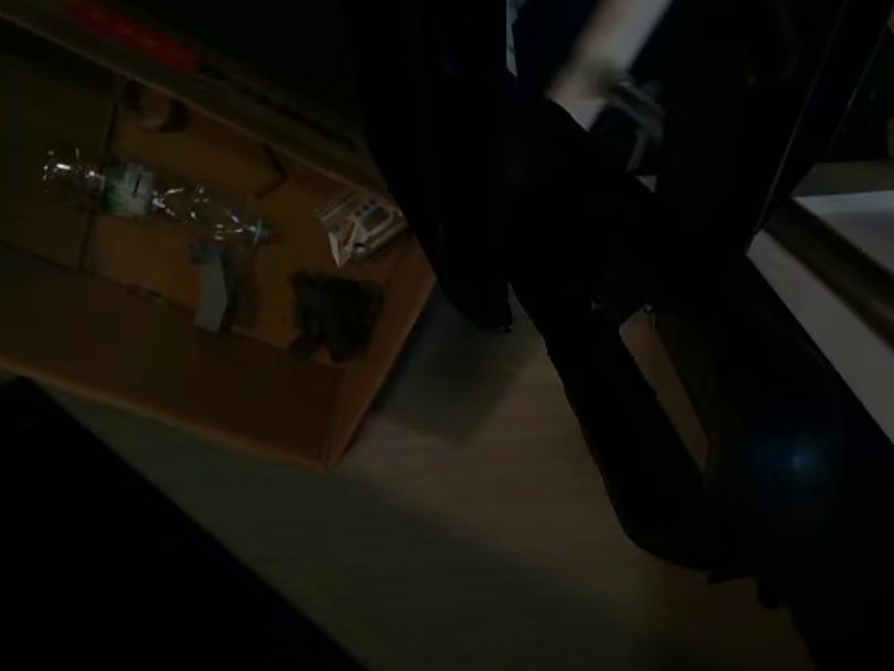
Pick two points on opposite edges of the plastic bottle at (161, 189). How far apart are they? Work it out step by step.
Actual size: about 4.5 cm
Edges: (154, 221), (166, 172)
Apparent size = sqrt((166 - 154)^2 + (221 - 172)^2) = 50 px
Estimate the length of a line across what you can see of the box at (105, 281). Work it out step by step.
Actual size: about 24.1 cm
Edges: (58, 384), (174, 131)
Apparent size = sqrt((174 - 58)^2 + (384 - 131)^2) = 278 px
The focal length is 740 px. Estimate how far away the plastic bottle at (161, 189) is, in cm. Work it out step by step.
Depth = focal length * actual size / apparent size = 740 * 4.5 / 50 = 66.6 cm
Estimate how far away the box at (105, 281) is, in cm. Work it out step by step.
Depth = focal length * actual size / apparent size = 740 * 24.1 / 278 = 64.2 cm
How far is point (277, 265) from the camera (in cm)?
71.4
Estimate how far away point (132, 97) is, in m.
0.623
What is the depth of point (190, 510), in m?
0.898
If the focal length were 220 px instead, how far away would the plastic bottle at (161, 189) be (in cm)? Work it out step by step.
Depth = focal length * actual size / apparent size = 220 * 4.5 / 50 = 19.8 cm
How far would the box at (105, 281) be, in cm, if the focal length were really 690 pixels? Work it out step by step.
Depth = focal length * actual size / apparent size = 690 * 24.1 / 278 = 59.8 cm
